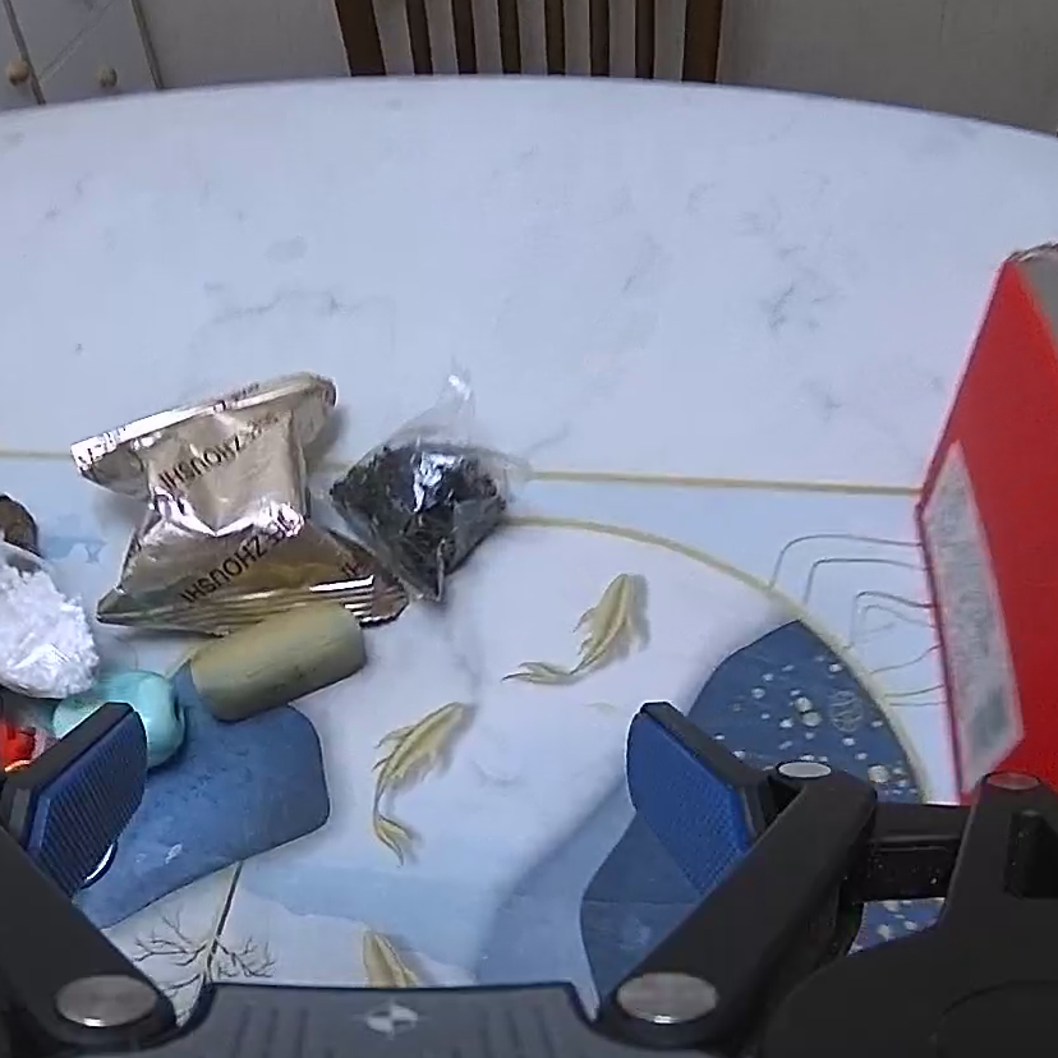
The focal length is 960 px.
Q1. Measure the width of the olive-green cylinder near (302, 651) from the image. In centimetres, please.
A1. Best guess: 2.4 centimetres.

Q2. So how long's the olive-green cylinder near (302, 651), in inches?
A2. It measures roughly 2.0 inches.

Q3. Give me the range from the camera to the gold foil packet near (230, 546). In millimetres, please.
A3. I'd say 272 millimetres.

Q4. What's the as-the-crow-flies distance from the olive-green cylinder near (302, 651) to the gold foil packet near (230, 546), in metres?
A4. Looks like 0.037 metres.

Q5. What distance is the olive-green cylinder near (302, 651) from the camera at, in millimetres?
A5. 263 millimetres or so.

